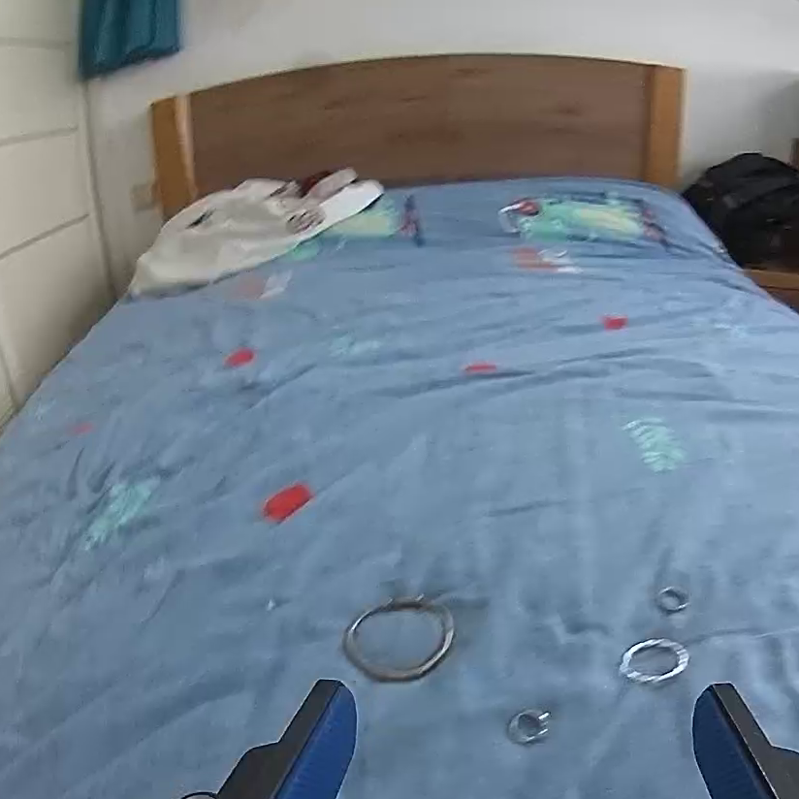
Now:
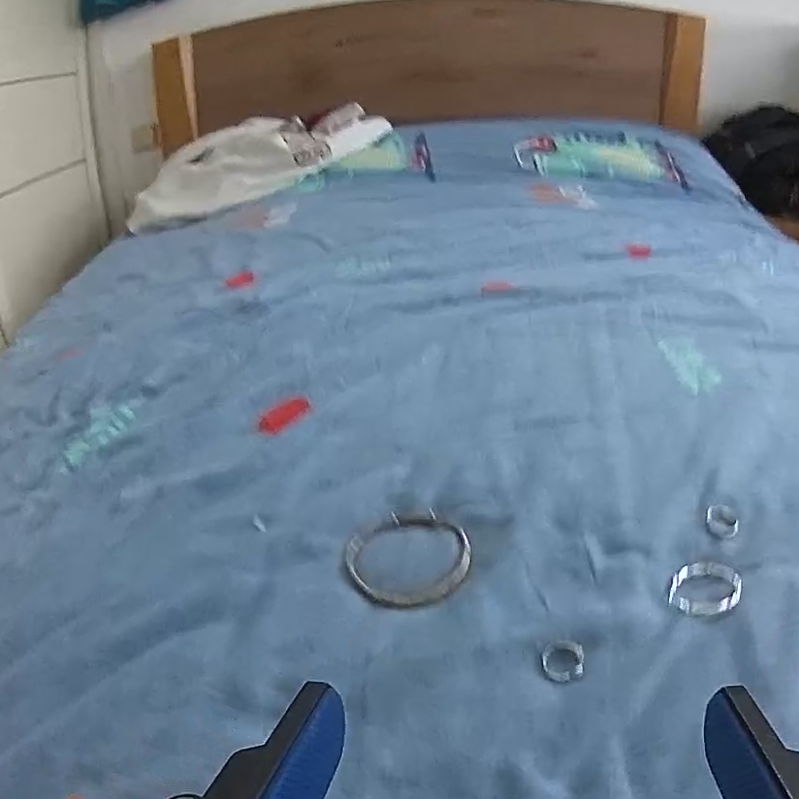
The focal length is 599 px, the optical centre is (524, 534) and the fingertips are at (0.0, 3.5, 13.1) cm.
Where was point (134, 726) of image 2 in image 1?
[170, 781]
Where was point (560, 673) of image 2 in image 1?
[526, 736]
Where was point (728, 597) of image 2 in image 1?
[675, 667]
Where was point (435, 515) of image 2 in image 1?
[423, 599]
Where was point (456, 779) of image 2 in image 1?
out of view
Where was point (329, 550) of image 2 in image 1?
[331, 631]
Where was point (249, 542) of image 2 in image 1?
[262, 623]
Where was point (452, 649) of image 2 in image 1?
[436, 717]
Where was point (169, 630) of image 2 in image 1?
[195, 700]
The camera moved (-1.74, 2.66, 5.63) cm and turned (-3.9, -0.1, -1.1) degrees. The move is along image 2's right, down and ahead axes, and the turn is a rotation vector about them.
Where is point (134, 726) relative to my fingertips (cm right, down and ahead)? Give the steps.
Match in image 1: (170, 781)
Lens distortion: too large to triangulate
Depth: about 24.0 cm
Right of the camera: about -19.4 cm
Down from the camera: about 9.6 cm
Offset = (right, down, depth) - fingertips = (-19.4, 9.6, 24.0) - (0.0, 3.5, 13.1) = (-19.4, 6.1, 10.9) cm
If I closed now, would that point be between the fingertips? no
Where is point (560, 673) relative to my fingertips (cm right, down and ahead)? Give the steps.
Match in image 1: (526, 736)
Lens distortion: small
Corrected for the turn = (526, 736) rotated by (3.9, 0.1, 1.1) degrees = (524, 692)
Disparity in x = 524 - 560 = -36 px
Pixels from centre = 524 - 524 = 0 px
Depth = (focal length * move right - pixels from centre * move ahead) / disparity = (599 * (-1.74) - 0 * 5.63) / (-36) = (-1042.26 - 0) / (-36) = -1042.26 / (-36) = 29.0 cm
Right of the camera: about 1.8 cm
Down from the camera: about 6.9 cm
Offset = (right, down, depth) - fingertips = (1.8, 6.9, 29.0) - (0.0, 3.5, 13.1) = (1.8, 3.4, 15.9) cm
If I closed now, would that point be between the fingertips? no
